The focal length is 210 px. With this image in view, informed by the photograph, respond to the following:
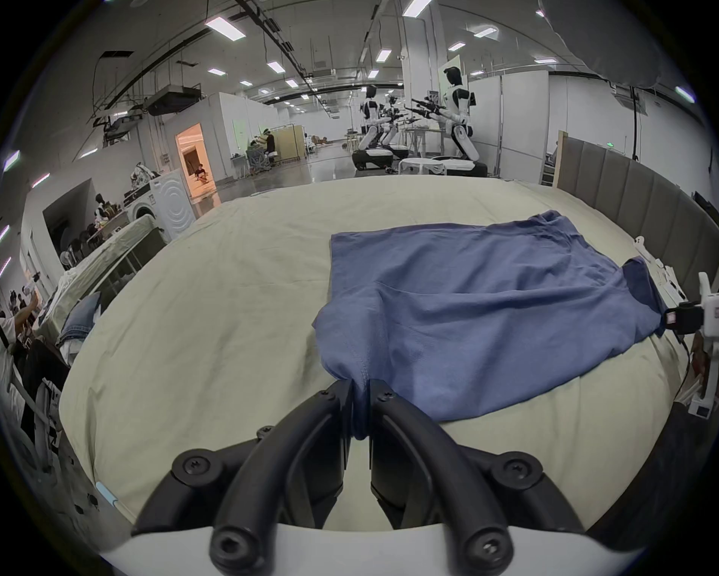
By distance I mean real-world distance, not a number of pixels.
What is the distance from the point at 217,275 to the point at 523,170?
3503mm

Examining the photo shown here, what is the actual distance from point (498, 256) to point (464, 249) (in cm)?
6.1

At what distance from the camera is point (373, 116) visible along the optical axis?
2832mm

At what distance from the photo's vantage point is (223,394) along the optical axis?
0.180m

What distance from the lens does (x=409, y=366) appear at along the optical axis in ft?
0.538

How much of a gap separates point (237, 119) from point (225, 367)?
826.4cm

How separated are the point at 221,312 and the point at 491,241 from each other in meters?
0.464

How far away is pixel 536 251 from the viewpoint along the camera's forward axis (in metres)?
0.284

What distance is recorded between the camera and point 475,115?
2.664m

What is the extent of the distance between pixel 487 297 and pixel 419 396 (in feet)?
0.421

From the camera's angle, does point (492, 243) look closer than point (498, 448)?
No

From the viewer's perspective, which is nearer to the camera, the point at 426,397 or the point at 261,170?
the point at 426,397

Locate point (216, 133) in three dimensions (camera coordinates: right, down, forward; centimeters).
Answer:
(-437.0, -471.2, 443.6)

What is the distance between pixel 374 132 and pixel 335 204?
3.531 meters

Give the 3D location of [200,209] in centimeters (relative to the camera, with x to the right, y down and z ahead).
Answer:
(-333.5, -166.5, 352.3)

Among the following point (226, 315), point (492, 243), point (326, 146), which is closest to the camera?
point (226, 315)

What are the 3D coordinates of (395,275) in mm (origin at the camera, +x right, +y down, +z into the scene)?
(49, -16, 284)

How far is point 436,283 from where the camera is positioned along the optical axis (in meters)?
0.270

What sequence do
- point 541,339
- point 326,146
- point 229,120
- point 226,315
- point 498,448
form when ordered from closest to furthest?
1. point 498,448
2. point 541,339
3. point 226,315
4. point 229,120
5. point 326,146

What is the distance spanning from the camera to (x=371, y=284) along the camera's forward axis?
25.9 cm

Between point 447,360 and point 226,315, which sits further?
point 226,315

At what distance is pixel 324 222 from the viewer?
1.587 feet

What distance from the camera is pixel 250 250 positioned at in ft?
1.384
